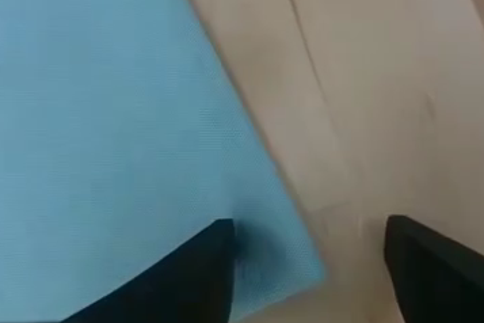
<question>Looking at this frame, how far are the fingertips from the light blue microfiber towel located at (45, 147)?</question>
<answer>7.1 centimetres</answer>
